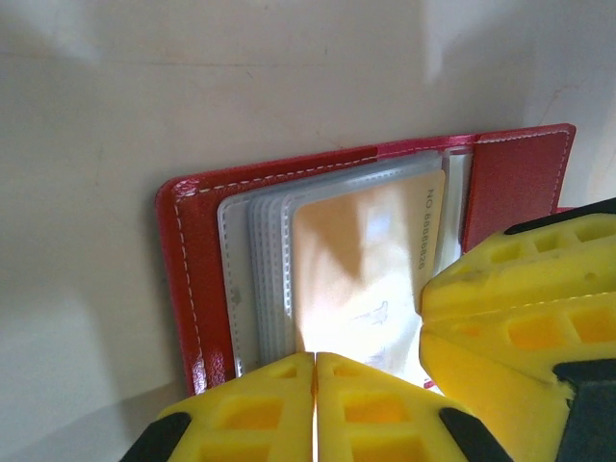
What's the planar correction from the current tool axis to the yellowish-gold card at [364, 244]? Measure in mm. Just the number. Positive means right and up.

[+12, +29]

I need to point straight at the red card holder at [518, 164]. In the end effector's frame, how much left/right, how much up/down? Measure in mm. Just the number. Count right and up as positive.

[+78, +33]

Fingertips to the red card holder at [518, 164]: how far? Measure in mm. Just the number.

111

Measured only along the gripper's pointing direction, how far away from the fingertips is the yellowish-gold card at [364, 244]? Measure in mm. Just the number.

12

